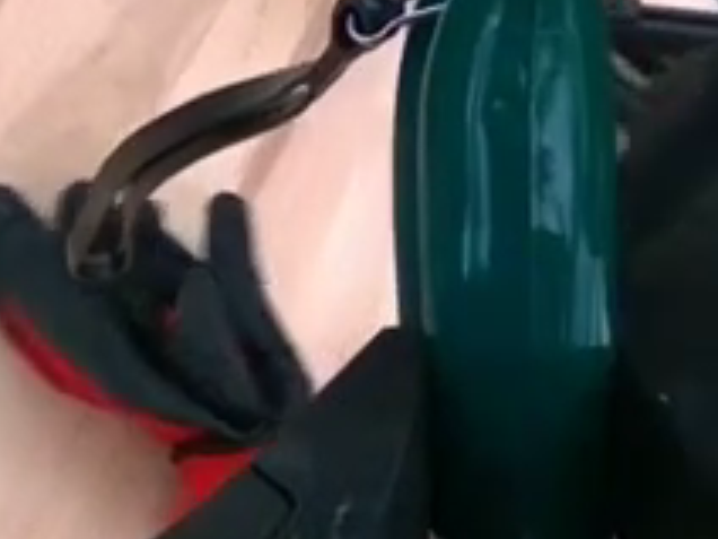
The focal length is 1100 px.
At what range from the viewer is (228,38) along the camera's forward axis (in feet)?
1.648

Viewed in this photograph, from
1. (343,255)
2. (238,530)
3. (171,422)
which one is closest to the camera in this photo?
(238,530)

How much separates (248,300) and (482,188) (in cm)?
31.9

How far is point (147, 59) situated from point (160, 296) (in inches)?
4.99

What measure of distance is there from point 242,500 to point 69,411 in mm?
349

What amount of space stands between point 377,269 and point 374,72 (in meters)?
0.106

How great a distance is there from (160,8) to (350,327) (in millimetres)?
164

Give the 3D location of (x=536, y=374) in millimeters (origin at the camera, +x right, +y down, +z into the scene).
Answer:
(17, 10, 102)

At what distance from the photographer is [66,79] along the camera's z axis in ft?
1.462

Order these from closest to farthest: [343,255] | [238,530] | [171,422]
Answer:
[238,530]
[171,422]
[343,255]

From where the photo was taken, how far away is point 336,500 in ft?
0.237

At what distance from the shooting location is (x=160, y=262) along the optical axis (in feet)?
1.328

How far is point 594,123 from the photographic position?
102mm

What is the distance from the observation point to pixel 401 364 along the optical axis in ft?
0.318

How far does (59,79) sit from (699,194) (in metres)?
0.366

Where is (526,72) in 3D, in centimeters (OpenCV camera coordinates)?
(1.6, -1.8, 10.0)

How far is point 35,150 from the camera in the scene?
0.428m

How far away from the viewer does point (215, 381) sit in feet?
1.271

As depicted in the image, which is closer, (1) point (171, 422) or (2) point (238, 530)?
(2) point (238, 530)

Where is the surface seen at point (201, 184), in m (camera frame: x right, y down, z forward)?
(-0.066, -0.037, 0.470)

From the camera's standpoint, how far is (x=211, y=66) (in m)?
0.492

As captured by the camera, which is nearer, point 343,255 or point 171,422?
point 171,422
